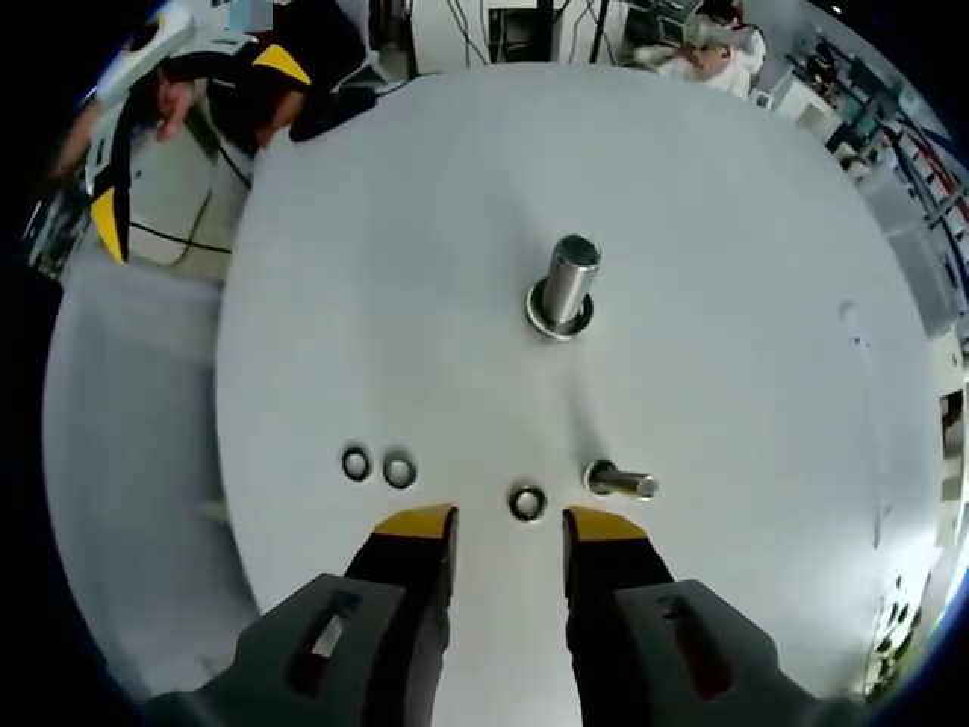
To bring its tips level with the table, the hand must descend 2.8 centimetres.
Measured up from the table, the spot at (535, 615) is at 0.0 centimetres.
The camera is 16.5 centimetres above the table.
